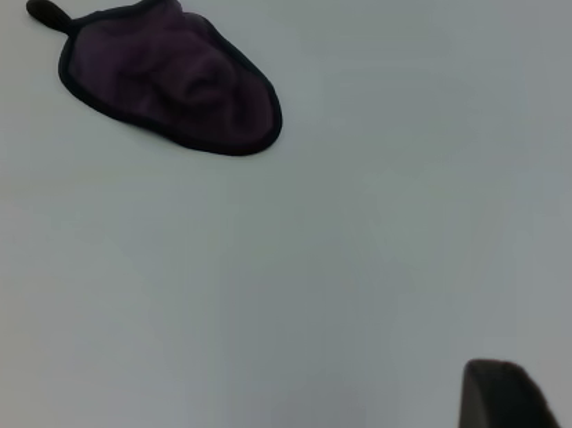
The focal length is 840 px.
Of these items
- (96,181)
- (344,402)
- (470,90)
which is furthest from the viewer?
(470,90)

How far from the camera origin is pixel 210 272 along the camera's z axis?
530mm

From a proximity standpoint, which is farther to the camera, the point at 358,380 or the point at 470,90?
the point at 470,90

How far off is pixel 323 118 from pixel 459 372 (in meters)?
0.202

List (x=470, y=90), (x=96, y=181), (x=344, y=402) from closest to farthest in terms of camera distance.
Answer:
(x=344, y=402) < (x=96, y=181) < (x=470, y=90)

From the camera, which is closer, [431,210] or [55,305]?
[55,305]

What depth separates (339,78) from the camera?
0.623m

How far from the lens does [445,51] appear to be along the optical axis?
644 millimetres

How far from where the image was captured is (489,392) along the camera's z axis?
11.3cm

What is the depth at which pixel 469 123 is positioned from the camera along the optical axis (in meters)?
0.609

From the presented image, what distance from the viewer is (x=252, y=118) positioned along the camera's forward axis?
58.3cm

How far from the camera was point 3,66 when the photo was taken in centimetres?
60.6

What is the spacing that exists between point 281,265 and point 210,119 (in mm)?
117

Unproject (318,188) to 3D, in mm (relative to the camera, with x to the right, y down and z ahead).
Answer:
(22, -17, 570)

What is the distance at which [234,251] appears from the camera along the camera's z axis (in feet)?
1.770

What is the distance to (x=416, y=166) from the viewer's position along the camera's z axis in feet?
1.921

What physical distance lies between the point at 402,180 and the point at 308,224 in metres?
0.075

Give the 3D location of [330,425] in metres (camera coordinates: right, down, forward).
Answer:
(0.025, 0.121, 0.486)

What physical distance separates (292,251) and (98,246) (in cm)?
12.4

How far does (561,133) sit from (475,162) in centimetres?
7.0

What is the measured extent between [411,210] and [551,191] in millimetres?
99

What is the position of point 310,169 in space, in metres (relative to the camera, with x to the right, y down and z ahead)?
(0.017, -0.031, 0.578)

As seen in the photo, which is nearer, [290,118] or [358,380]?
[358,380]
